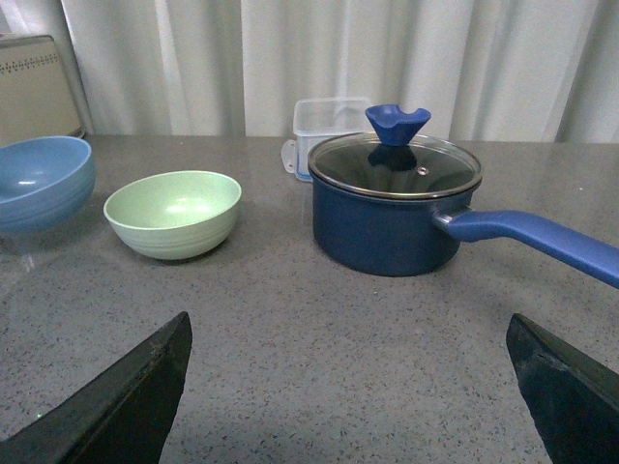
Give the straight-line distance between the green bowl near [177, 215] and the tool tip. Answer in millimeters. 382 millimeters
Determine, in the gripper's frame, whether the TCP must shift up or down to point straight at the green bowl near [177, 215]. down
